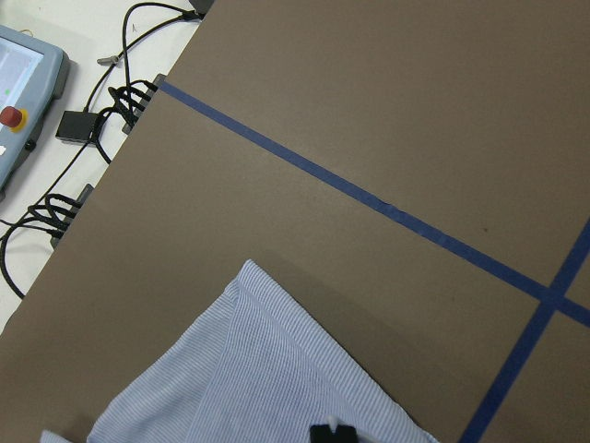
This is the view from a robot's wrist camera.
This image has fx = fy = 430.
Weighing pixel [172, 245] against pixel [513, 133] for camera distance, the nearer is pixel [513, 133].
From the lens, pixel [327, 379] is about 306 mm away.
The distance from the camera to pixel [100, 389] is 378 mm.
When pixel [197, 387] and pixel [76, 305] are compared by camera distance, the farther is pixel [76, 305].
